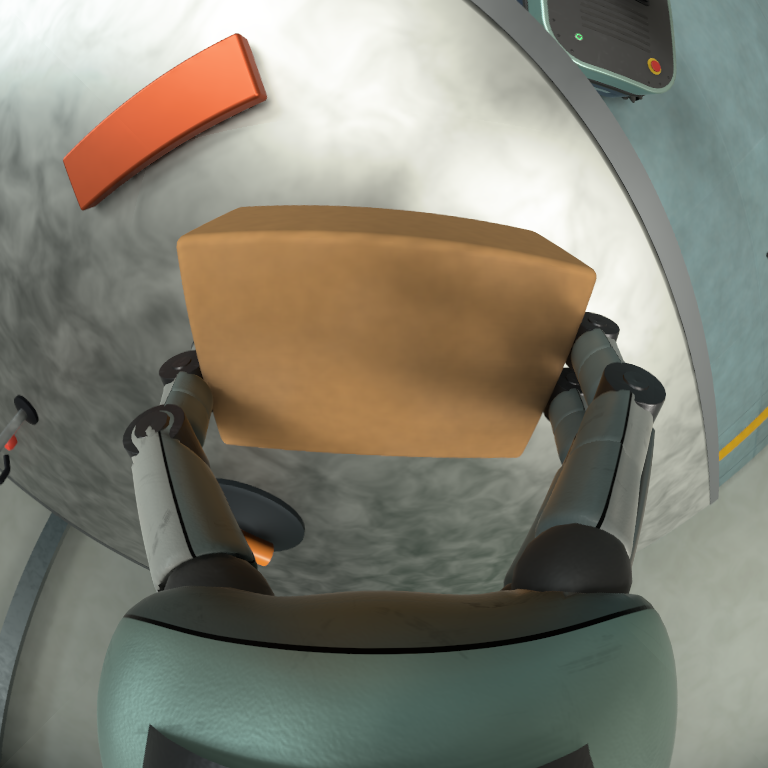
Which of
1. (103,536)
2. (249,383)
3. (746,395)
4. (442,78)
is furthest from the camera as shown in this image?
(746,395)

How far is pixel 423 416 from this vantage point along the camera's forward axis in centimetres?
11.3

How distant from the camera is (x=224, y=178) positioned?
0.178m

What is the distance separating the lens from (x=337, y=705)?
20 millimetres

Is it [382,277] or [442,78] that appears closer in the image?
[382,277]

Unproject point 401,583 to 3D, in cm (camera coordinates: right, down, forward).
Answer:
(3.2, 36.6, 55.8)

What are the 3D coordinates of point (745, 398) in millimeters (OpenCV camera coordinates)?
(2456, 99, 1405)

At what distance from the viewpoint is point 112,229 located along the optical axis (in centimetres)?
18.8

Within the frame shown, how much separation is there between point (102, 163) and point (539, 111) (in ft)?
0.946

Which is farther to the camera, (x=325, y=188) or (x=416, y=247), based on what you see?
(x=325, y=188)

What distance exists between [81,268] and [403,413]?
301 mm

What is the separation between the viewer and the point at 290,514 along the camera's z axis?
1.275ft

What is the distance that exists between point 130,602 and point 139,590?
0.163 meters

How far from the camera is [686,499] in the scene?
0.453 m

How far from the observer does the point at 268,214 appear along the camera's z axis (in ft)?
0.315

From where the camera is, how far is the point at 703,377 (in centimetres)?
27.7

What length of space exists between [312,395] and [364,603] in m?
0.079

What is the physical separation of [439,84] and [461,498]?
1.295ft

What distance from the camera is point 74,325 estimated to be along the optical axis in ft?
0.768

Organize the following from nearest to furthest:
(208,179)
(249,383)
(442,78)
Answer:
(249,383), (442,78), (208,179)

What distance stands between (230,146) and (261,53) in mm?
65

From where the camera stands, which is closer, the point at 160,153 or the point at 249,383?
the point at 249,383

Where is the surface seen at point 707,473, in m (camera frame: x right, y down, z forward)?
(0.579, 0.160, 0.407)
